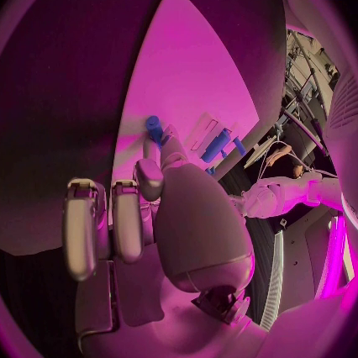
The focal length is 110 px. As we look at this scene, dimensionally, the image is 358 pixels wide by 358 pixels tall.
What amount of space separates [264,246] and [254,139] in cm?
199.9

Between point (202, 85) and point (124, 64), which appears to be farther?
point (202, 85)

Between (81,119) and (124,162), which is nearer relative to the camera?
(81,119)

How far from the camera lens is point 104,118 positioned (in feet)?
0.263

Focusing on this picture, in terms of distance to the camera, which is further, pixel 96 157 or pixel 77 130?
pixel 96 157

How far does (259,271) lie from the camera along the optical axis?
128.5 cm

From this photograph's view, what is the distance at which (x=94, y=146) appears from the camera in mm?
93

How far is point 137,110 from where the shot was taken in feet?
0.305

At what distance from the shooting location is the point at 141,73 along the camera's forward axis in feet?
0.230

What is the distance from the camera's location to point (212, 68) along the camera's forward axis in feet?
0.319

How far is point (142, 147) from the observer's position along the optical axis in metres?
0.134

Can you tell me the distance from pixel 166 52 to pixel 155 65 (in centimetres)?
1.2

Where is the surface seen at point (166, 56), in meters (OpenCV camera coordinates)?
(-0.008, -0.078, 0.069)

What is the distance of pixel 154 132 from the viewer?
10.9 cm

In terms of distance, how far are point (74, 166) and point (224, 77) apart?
0.197 m

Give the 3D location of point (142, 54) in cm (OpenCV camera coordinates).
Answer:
(-2.5, -7.2, 5.9)

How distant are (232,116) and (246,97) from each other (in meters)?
0.042
